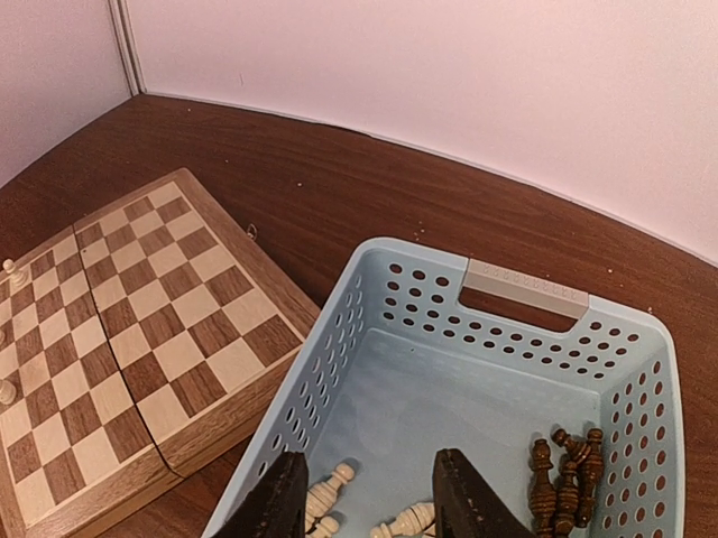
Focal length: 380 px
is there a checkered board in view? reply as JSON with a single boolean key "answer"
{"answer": true}
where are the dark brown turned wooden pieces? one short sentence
They are inside the plastic basket, on its right side.
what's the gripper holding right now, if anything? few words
nothing, it looks empty
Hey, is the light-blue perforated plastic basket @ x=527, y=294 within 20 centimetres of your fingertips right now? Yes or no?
yes
